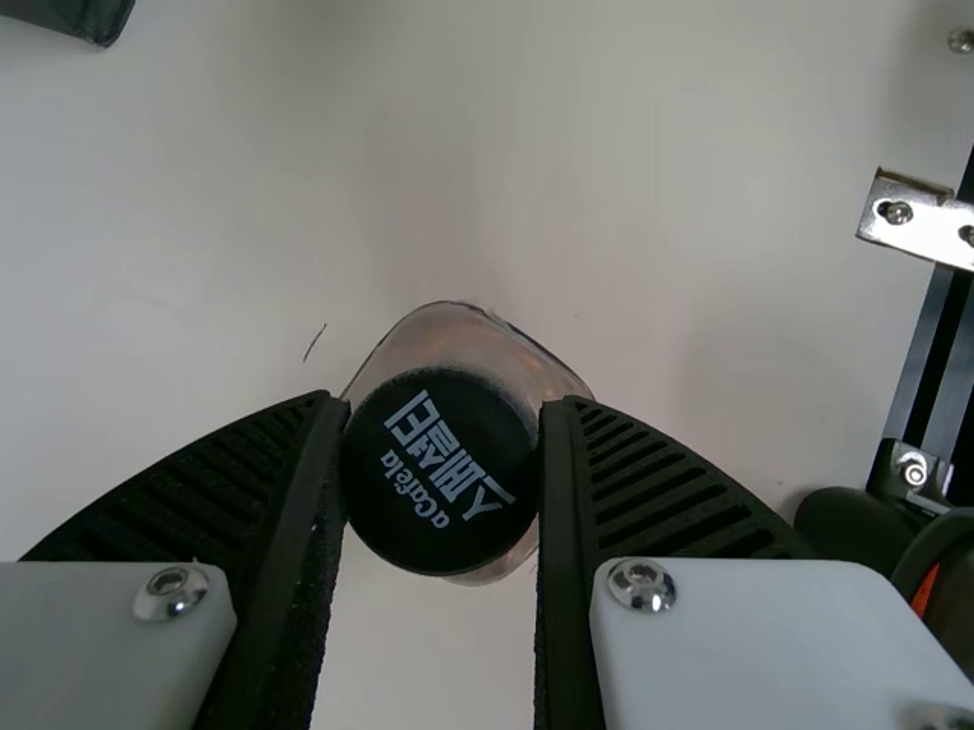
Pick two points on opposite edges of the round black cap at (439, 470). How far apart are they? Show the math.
Physical size ≈ 4.1 cm
Endpoints: (439, 368), (439, 574)
Size in the image = 574 − 368 = 206 px
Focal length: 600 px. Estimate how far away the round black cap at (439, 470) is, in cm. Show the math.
Depth = focal length × physical size ÷ size in the image = 600 × 4.1 ÷ 206 = 11.9 cm
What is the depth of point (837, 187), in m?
0.30
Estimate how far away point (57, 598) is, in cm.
6.6
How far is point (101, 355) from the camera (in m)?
0.32
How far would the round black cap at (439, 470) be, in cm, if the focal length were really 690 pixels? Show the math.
Depth = focal length × physical size ÷ size in the image = 690 × 4.1 ÷ 206 = 13.7 cm
